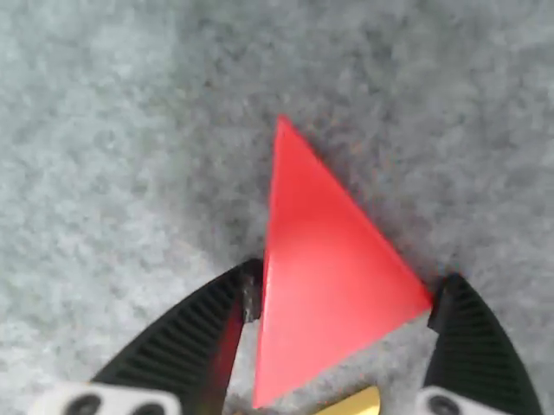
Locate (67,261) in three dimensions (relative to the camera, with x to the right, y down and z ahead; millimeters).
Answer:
(-62, 18, 119)

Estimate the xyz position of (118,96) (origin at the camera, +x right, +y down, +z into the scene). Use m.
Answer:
(-0.038, -0.026, 0.096)

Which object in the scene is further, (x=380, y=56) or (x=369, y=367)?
(x=369, y=367)

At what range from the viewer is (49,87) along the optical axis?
97mm

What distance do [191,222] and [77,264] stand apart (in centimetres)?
3.9

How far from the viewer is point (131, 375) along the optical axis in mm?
78

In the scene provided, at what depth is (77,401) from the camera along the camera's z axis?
0.230ft

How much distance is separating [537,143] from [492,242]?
2.8 cm

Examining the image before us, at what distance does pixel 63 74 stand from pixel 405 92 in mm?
81

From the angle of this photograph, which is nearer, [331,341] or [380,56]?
[380,56]

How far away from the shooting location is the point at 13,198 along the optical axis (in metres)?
0.110

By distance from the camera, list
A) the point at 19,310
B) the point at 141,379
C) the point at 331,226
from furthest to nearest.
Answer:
the point at 19,310, the point at 331,226, the point at 141,379

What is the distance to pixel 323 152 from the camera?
0.322ft

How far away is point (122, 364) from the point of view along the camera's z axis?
0.080m

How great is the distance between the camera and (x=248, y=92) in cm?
9.3

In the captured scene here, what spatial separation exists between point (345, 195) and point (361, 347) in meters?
0.048

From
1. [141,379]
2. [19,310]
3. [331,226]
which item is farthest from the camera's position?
[19,310]

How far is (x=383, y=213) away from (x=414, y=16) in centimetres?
4.7

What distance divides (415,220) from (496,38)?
0.046 m

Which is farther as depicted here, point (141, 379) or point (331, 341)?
point (331, 341)

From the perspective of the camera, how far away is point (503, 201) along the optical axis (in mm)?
100

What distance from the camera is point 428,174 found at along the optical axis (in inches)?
3.88

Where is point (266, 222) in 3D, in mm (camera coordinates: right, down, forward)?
(-2, 6, 108)
